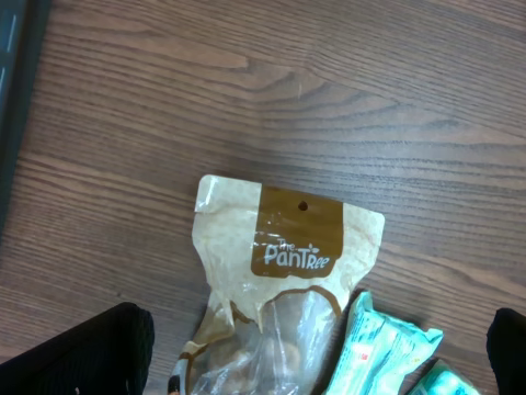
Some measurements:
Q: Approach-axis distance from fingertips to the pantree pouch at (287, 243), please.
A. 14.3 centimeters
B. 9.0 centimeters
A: A. 14.3 centimeters
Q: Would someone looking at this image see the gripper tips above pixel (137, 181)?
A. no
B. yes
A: A. no
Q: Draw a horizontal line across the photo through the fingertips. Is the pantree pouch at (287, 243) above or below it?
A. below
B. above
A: B. above
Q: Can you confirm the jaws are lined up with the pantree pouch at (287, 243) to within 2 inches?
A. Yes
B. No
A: B. No
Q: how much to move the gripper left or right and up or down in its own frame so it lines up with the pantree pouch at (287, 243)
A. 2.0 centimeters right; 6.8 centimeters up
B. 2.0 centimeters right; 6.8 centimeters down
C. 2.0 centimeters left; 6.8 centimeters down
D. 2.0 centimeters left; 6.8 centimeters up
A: C. 2.0 centimeters left; 6.8 centimeters down
